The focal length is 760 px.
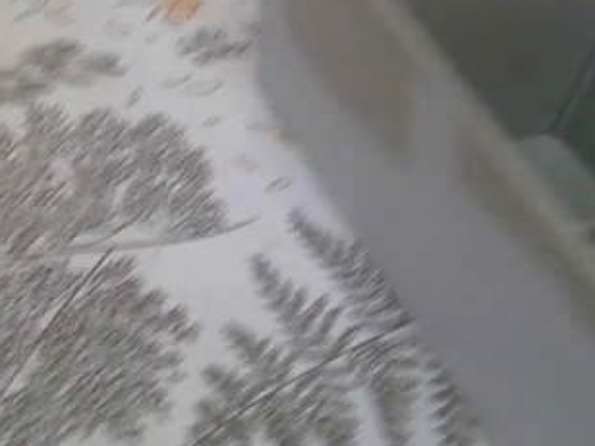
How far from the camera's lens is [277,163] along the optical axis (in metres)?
0.219

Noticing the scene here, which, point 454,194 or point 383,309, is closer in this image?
point 454,194

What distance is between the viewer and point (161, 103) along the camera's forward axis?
22.7 centimetres

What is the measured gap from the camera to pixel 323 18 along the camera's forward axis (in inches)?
6.63

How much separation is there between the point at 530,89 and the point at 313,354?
9.0cm

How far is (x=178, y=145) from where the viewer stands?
0.717 ft

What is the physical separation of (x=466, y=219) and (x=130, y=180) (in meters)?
0.105

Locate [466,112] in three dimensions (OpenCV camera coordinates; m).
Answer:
(0.028, -0.018, 0.126)

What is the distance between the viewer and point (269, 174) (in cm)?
21.6

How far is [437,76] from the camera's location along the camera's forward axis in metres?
0.130

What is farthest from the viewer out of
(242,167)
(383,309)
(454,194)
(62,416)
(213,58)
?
(213,58)

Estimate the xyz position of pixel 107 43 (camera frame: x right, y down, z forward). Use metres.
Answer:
(-0.061, -0.058, 0.240)

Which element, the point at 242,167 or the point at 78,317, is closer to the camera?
the point at 78,317

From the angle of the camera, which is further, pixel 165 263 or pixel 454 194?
pixel 165 263

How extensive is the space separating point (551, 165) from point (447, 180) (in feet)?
0.301

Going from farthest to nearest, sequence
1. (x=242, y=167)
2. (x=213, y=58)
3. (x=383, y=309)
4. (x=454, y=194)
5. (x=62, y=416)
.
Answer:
(x=213, y=58)
(x=242, y=167)
(x=383, y=309)
(x=62, y=416)
(x=454, y=194)

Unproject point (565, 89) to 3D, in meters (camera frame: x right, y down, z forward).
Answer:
(0.073, -0.036, 0.204)

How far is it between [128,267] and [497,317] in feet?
0.313

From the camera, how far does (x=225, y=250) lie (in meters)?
0.200

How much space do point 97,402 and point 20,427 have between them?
0.017 meters

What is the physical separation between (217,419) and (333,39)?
9.0 cm

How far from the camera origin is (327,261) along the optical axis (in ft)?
0.659

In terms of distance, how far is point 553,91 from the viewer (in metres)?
0.203
